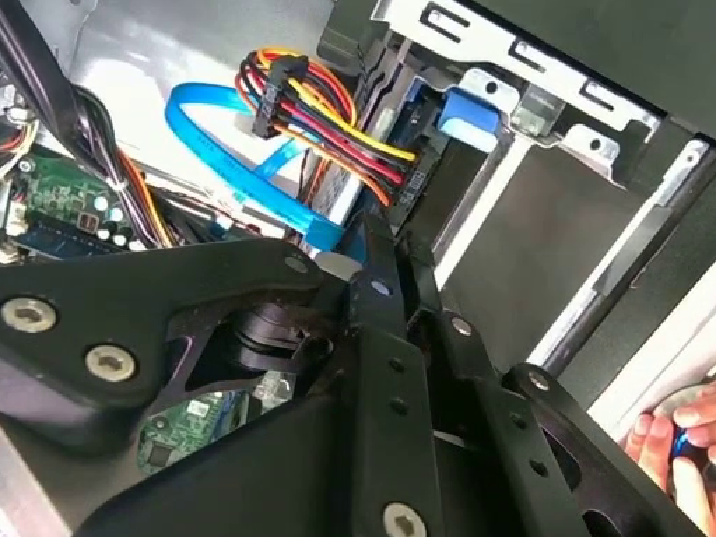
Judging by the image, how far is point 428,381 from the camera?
0.12 m

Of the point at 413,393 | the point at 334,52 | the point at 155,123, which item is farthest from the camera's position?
the point at 155,123

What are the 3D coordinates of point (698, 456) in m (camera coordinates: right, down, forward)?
(0.237, 0.131, 0.383)

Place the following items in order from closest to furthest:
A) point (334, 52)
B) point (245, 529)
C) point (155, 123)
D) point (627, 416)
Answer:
point (245, 529) → point (334, 52) → point (155, 123) → point (627, 416)

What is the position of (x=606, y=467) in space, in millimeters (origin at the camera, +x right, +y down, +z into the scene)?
(45, 36, 100)

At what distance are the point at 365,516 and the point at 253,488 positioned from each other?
0.047ft

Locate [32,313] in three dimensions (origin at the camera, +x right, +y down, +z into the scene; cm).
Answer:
(-4.1, 0.6, 6.8)

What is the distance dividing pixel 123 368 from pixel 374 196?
0.384 ft

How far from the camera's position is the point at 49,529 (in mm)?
59

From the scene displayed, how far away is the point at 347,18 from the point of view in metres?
0.14

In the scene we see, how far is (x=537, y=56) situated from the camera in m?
0.14

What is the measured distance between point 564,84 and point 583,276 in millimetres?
62

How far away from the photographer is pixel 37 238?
11.75 inches

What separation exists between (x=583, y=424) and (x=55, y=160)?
300 mm

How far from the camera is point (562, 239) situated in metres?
0.23

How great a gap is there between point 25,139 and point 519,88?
241mm

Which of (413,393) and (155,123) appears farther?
(155,123)

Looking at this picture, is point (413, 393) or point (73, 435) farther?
point (413, 393)

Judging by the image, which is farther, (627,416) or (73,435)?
(627,416)

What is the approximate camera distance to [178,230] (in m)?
0.27

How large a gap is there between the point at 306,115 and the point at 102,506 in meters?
0.13

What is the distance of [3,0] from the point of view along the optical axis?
166 millimetres

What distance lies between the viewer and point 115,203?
12.19 inches
